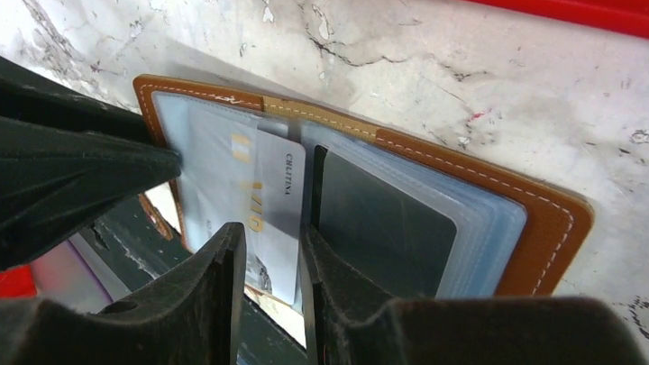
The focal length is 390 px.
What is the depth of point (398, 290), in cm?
13.2
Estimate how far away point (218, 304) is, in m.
0.09
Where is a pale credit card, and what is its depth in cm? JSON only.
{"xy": [278, 169], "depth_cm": 14.4}
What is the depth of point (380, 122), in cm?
12.0
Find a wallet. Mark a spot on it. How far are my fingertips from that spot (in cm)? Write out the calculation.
Where the fingertips would meet: pixel (271, 231), depth ≈ 14.9 cm
Wallet: pixel (451, 228), depth ≈ 11.1 cm
Ahead = object depth − fingertip depth = 11.1 − 14.9 = -3.8 cm
Right of the fingertips ≈ 5.2 cm
Down from the fingertips ≈ -0.6 cm
Distance = √(ahead² + right² + down²) = √((-3.8)² + 5.2² + (-0.6)²) = 6.5 cm
